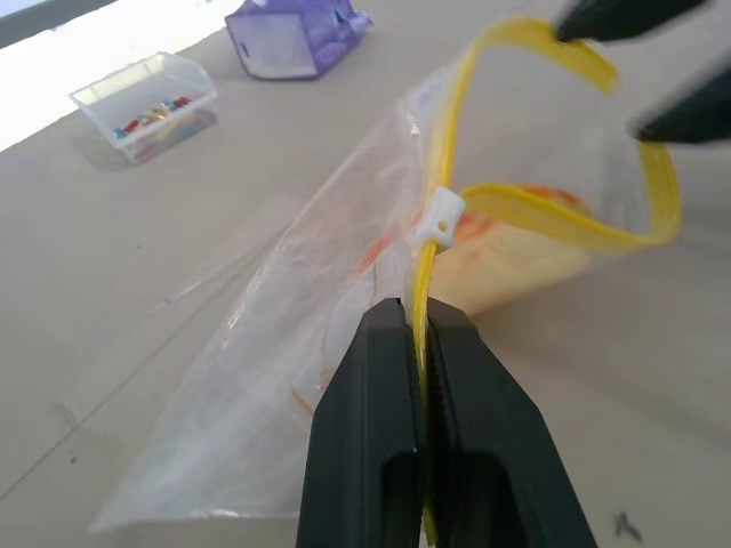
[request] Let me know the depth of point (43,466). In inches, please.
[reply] Approximately 7.9 inches
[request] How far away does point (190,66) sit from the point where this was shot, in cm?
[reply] Approximately 41.0 centimeters
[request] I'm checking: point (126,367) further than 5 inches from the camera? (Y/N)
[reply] Y
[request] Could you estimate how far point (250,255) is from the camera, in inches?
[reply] Approximately 10.5 inches
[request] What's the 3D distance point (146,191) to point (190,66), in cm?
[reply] Approximately 14.3 centimeters
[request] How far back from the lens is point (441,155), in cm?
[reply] Approximately 9.3 centimeters
